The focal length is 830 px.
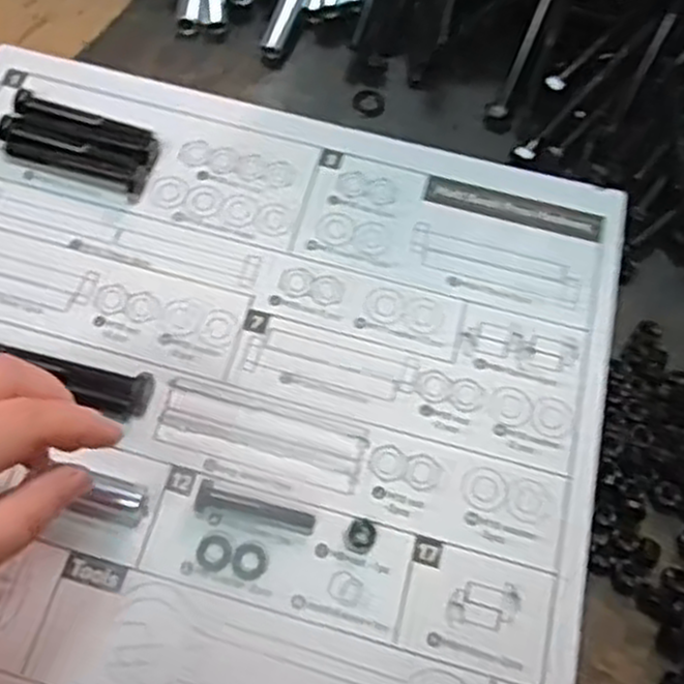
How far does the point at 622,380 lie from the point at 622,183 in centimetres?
11.8

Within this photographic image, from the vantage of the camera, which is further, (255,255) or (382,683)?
(255,255)

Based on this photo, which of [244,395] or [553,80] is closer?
[244,395]

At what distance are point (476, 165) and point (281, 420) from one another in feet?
0.62

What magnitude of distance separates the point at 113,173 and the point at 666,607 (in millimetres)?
352

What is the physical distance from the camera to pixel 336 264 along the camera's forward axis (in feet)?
1.46

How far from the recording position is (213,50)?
50.9 cm

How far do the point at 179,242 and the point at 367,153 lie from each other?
119mm

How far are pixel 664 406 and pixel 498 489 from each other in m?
0.10

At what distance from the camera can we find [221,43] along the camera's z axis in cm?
51.0

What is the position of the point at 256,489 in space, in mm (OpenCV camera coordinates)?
(-41, 69, 397)

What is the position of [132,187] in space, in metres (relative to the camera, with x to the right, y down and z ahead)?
(-0.115, -0.085, 0.446)

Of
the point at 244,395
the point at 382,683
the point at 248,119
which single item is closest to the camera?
the point at 382,683

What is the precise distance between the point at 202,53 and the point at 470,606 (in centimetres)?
35.5

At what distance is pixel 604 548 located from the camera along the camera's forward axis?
408 mm

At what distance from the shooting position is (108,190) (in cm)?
45.1

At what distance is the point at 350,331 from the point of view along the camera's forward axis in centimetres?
43.0

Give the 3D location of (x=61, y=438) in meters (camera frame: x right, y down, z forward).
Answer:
(-0.099, 0.034, 0.295)

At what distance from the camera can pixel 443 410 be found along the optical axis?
41.8cm

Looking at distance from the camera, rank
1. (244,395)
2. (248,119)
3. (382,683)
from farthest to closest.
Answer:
(248,119)
(244,395)
(382,683)

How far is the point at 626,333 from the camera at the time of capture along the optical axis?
0.45m

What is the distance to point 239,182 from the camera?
1.514ft

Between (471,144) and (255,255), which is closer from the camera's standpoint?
(255,255)
